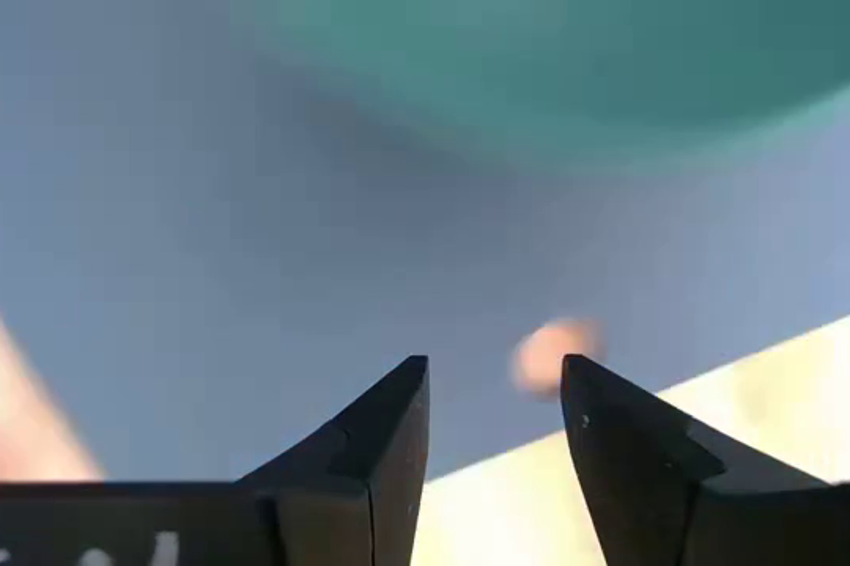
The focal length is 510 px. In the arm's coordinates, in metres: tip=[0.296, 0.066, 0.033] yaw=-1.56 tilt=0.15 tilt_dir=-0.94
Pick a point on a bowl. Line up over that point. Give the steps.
Bowl: pixel (583, 63)
Spot straight below the gripper: (470, 311)
Gap right in the image ≈ 0.030 m
Gap up in the image ≈ 0.069 m
Image right, in the arm's axes = (cos(yaw), sin(yaw)) = (cos(-1.56), sin(-1.56)) = (0.011, -1.000)
Image up, in the arm's axes = (-sin(yaw), cos(yaw)) = (1.000, 0.011)
Move = gap right × image right + gap up × image up = 0.030 × (0.011, -1.000) + 0.069 × (1.000, 0.011) = (0.069, -0.029) m
New position = tip + move = (0.296, 0.066) + (0.069, -0.029) = (0.365, 0.037) m
Distance to move = √(0.069² + (-0.029)²) = 0.075 m
Already lined up (within 0.02 m)? 0.075 ≥ 0.02, so no
